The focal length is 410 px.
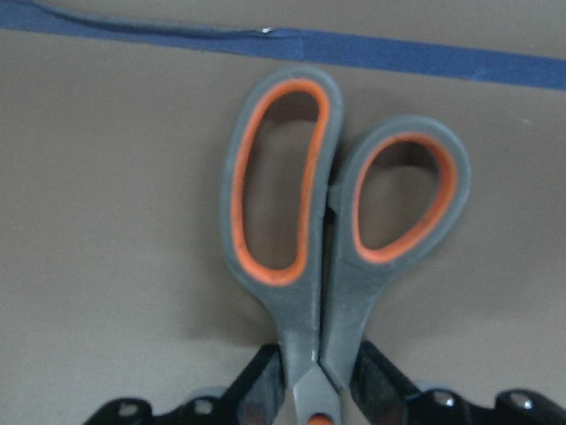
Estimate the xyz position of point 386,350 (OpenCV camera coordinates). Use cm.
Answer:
(3.7, 4.9, 14.8)

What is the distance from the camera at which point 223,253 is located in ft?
0.460

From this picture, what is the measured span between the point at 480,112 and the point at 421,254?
0.170 ft

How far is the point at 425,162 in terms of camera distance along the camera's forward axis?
0.457 ft

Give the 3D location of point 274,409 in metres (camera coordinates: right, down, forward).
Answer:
(-0.003, 0.062, 0.129)

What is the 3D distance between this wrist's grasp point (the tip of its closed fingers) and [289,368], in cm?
3.6

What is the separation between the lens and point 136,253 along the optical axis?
0.459 feet

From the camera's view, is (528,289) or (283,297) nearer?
(283,297)

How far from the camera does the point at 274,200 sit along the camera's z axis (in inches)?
5.48

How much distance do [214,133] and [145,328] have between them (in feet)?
0.236

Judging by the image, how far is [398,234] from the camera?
142mm

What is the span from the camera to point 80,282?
140 millimetres

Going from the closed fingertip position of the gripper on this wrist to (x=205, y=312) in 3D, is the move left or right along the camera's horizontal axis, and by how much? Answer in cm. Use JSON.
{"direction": "left", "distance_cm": 4.0}

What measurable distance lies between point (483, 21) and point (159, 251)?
0.132 meters

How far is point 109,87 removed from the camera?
13.2 cm

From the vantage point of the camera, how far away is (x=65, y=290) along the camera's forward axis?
0.140m

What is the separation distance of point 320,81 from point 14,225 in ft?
0.366

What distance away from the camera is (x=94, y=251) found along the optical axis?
0.139 m

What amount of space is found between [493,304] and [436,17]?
3.98 inches

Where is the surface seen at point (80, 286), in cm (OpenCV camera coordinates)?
(-7.0, 2.5, 14.1)

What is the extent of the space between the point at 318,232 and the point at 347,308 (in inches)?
1.02

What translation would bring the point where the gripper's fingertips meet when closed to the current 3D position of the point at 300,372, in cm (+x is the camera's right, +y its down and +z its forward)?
(-0.7, -0.9, -3.3)

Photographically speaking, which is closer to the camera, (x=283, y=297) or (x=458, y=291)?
(x=283, y=297)
